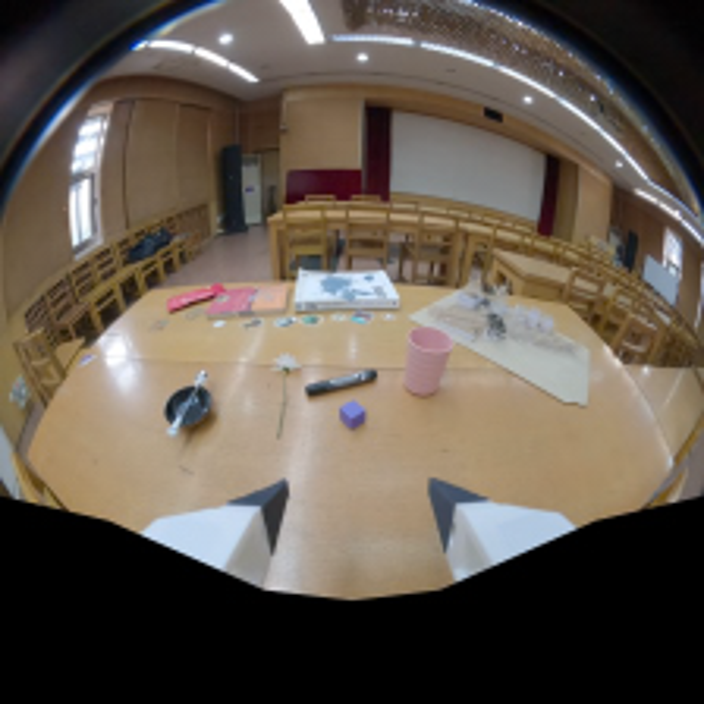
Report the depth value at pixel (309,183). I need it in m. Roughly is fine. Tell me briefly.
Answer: Somewhere near 5.04 metres.
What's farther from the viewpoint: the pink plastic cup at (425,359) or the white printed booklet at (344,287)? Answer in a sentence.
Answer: The white printed booklet is the more distant one.
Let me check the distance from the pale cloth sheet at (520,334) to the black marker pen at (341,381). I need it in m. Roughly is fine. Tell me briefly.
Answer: ~0.52 metres
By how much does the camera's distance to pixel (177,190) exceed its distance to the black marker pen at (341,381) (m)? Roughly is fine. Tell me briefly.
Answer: Around 2.94 metres deeper.
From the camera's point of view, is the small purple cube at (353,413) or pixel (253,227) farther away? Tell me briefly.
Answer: Pixel (253,227).
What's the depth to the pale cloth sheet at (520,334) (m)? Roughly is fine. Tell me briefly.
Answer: Somewhere near 0.65 metres.
